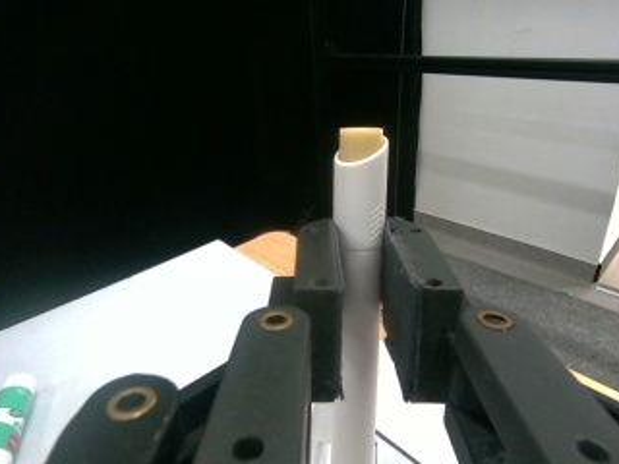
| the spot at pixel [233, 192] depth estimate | 1.143 m |
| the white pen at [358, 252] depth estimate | 0.096 m |
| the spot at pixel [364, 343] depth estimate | 0.101 m |
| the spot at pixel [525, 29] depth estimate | 1.307 m |
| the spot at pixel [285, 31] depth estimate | 1.133 m |
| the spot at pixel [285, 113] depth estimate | 1.210 m |
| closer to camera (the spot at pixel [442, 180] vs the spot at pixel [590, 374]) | The spot at pixel [590, 374] |
